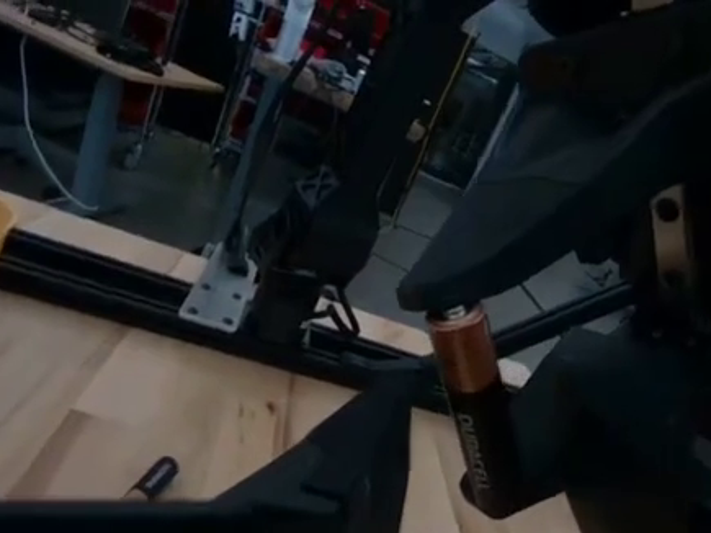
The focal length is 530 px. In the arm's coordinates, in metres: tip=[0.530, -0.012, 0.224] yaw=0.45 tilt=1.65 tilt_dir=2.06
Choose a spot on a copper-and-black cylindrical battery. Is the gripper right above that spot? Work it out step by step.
Copper-and-black cylindrical battery: pixel (460, 329)
Where the gripper would land: (477, 391)
Offset right in the picture ≈ -0.012 m
Offset up in the picture ≈ -0.016 m (as if seen from straight overhead; perspective puts the point's pixel above the landing spot)
Picture right, in the arm's axes = (cos(yaw), sin(yaw)) = (cos(0.45), sin(0.45)) = (0.900, 0.435)
Picture up, in the arm's axes = (-sin(yaw), cos(yaw)) = (-0.435, 0.900)
Move = offset right × picture right + offset up × picture up = -0.012 × (0.900, 0.435) + (-0.016) × (-0.435, 0.900) = (-0.004, -0.020) m
Goal = tip + move = (0.530, -0.012) + (-0.004, -0.020) = (0.526, -0.032) m
Distance to move = √((-0.004)² + (-0.020)²) = 0.02040 m
Lined up (within 0.02 m)? 0.02040 ≥ 0.02, so no
